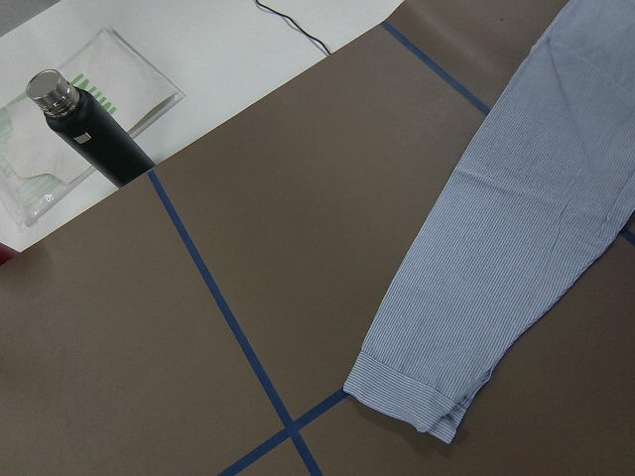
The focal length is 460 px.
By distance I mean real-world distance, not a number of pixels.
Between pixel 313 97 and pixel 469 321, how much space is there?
367 mm

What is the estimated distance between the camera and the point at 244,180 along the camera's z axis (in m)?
0.61

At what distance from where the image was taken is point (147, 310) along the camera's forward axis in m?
0.56

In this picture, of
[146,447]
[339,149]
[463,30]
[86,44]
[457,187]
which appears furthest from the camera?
[86,44]

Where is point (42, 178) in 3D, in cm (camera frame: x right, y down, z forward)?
(-48.9, -11.0, 81.6)

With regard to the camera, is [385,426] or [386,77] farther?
[386,77]

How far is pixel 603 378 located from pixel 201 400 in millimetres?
403

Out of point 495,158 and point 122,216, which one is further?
point 122,216

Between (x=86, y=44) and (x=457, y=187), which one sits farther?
(x=86, y=44)

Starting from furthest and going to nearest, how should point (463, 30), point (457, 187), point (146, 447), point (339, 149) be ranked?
point (463, 30)
point (339, 149)
point (457, 187)
point (146, 447)

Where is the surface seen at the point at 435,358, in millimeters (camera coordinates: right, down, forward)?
(119, 120, 470)

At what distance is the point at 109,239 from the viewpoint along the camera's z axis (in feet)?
2.01

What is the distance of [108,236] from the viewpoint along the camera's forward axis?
2.012 feet

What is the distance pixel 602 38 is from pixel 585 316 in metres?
0.38

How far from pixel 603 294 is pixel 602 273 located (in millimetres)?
23

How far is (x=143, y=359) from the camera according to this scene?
532 millimetres

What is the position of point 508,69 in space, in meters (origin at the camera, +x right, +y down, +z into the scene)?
(0.249, -0.223, 0.602)

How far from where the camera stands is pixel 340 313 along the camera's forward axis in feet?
1.68

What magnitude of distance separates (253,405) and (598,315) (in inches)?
14.28

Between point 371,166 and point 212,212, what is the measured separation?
0.21m

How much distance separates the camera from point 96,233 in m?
0.62

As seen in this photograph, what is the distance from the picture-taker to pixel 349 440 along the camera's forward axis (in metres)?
0.46

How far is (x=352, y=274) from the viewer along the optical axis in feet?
1.73
